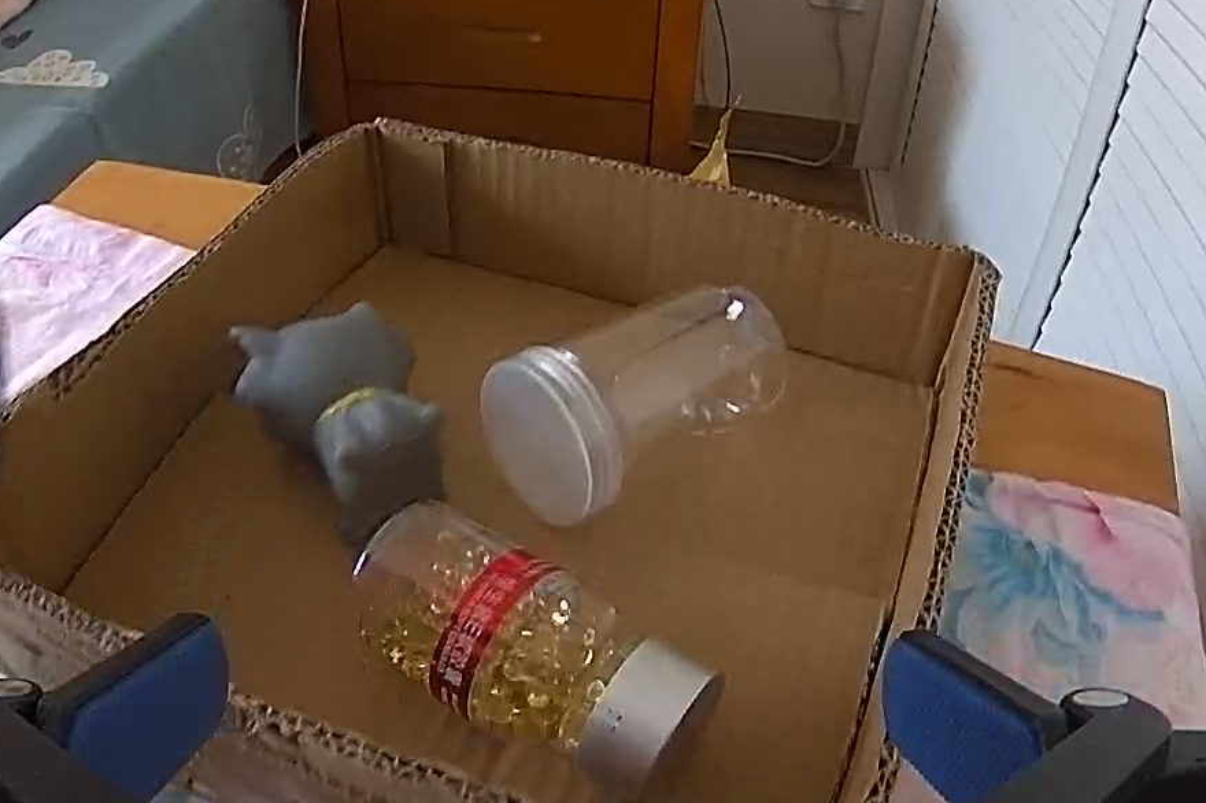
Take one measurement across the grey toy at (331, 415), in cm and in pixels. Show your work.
Actual size ≈ 4.7 cm
Edge pixels: (286, 443), (412, 368)
Size in the image = √((412 − 286)² + (443 − 368)²) = 147 px
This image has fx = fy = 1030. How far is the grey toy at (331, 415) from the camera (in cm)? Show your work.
Depth = focal length × actual size ÷ size in the image = 1030 × 4.7 ÷ 147 = 32.9 cm
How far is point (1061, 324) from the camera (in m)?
0.721
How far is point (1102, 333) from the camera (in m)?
0.645
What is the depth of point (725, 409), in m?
0.336
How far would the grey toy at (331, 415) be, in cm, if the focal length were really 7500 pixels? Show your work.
Depth = focal length × actual size ÷ size in the image = 7500 × 4.7 ÷ 147 = 239.8 cm
